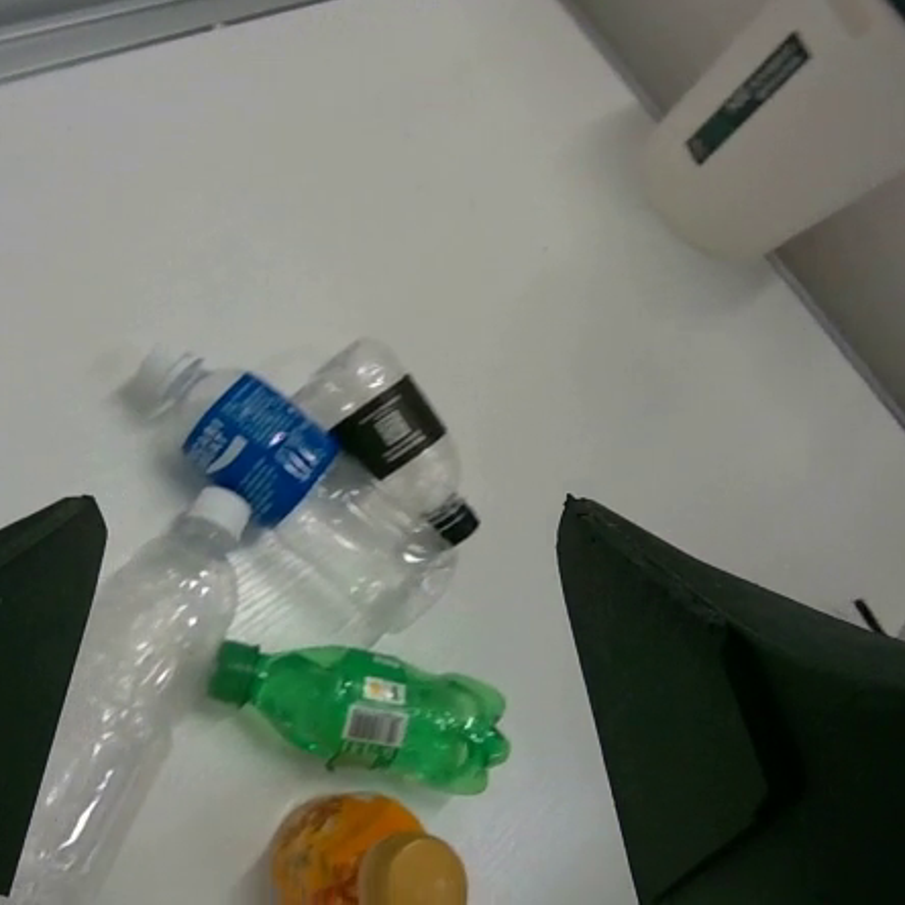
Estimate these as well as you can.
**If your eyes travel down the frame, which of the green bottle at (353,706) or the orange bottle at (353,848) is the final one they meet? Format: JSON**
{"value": "the orange bottle"}

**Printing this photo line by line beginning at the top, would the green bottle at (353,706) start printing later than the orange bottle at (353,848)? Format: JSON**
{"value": "no"}

